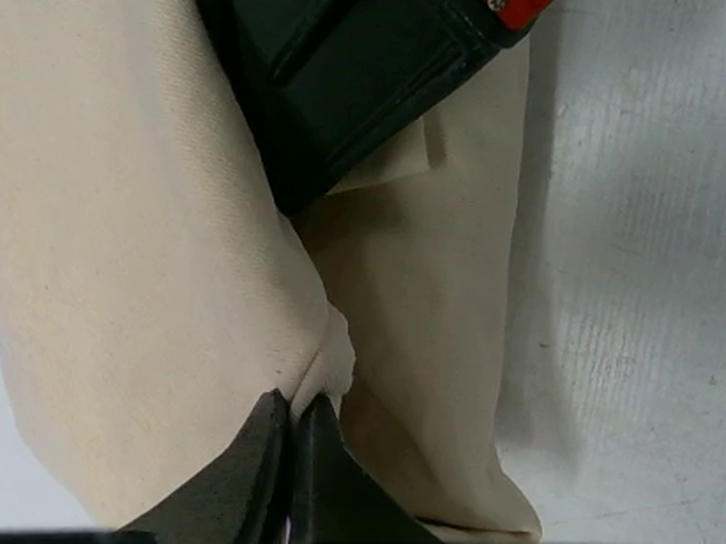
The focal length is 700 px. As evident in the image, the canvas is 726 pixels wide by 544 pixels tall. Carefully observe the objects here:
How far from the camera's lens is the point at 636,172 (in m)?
0.202

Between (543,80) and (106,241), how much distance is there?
0.136 m

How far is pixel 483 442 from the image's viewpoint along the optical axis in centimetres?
19.5

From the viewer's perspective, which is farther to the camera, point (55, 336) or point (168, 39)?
point (55, 336)

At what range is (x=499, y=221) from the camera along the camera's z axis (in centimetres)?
19.5

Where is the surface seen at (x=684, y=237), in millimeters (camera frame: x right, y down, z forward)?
(90, -9, 200)

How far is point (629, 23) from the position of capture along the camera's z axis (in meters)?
0.195

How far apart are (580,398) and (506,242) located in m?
0.061

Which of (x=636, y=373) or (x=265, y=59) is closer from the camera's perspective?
(x=265, y=59)

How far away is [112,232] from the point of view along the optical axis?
0.202 metres

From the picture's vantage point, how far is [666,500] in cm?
21.8

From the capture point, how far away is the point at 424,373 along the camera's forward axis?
18.7cm

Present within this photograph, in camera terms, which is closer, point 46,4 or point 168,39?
point 168,39

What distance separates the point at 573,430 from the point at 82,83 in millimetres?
182

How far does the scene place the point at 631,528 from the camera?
22.6 cm

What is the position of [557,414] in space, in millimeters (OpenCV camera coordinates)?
(64, 47, 229)

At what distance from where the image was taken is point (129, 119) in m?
0.178

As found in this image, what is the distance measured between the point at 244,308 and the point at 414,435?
0.065m

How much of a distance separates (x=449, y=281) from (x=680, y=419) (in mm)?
88

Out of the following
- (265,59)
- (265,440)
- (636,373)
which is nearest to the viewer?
(265,440)

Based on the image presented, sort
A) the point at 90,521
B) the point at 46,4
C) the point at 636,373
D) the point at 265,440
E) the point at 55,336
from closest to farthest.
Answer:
the point at 265,440, the point at 46,4, the point at 636,373, the point at 55,336, the point at 90,521

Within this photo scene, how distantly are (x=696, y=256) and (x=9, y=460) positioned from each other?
0.366 meters

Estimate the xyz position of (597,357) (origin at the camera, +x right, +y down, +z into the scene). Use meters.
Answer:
(0.073, 0.027, 0.218)
